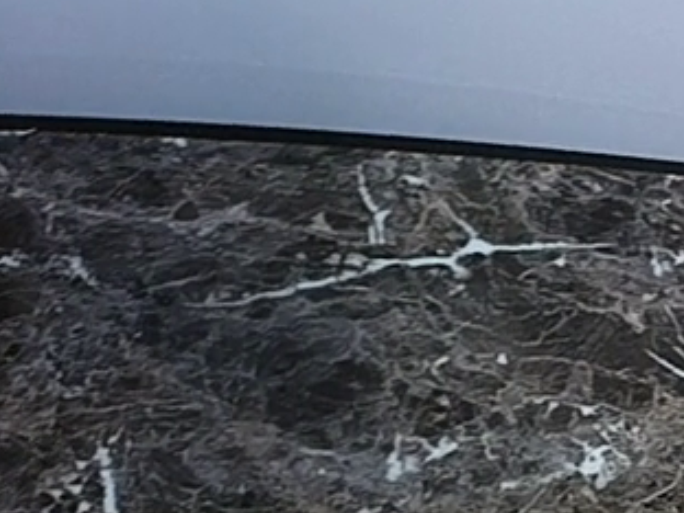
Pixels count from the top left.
Q1. The surface at (106, 393) nearer to the lens than the surface at (104, 1)? Answer yes or no.
A1. Yes.

Q2. camera to the surface at (514, 77) distance pls
A2. I'd say 52.7 cm.

Q3. how far the surface at (106, 393) from the surface at (450, 290)
A3. About 21.5 cm, straight-line.

Q4. Could you figure out which of the surface at (119, 318) and the surface at (542, 277) is farther away?
A4. That would be the surface at (542, 277).

Q5. In this picture, how far from the camera is the surface at (654, 233)?
A5. Around 52.5 cm.

Q6. What distance separates the surface at (104, 1) from the surface at (514, 77)?
A6. About 29.2 cm, straight-line.

